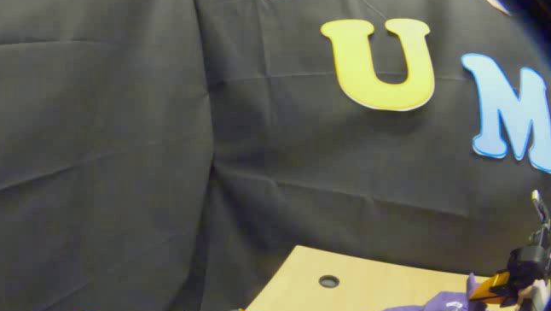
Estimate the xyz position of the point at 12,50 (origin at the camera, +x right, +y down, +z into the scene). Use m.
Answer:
(-0.591, -0.345, 0.394)

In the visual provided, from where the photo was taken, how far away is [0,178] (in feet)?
1.212

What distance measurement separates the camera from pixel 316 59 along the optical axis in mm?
933

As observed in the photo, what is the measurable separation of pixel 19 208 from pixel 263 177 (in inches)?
33.76

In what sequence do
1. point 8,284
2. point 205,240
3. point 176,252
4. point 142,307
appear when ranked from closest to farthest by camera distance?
point 8,284 < point 142,307 < point 176,252 < point 205,240

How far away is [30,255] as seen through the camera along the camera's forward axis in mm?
413

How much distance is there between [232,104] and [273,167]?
1.129 feet

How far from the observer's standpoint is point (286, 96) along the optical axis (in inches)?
39.66

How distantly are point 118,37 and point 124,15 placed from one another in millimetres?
125

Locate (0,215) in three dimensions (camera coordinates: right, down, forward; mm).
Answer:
(-594, 136, 357)

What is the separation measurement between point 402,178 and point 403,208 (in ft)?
0.339

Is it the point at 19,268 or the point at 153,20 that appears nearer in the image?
the point at 19,268

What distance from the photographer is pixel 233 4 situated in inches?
41.97

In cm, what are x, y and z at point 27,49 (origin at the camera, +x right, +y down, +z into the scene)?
(-57.6, -35.7, 43.7)

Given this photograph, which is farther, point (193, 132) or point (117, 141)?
point (193, 132)

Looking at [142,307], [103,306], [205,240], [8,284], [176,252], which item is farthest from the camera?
[205,240]

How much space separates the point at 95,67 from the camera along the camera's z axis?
2.130ft

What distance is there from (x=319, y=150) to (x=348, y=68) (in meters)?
0.340

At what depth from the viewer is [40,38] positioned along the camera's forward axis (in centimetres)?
47.0

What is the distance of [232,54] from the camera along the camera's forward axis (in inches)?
43.44

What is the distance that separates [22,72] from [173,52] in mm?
644

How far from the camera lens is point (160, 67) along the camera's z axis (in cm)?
93.1

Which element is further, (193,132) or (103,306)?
(193,132)
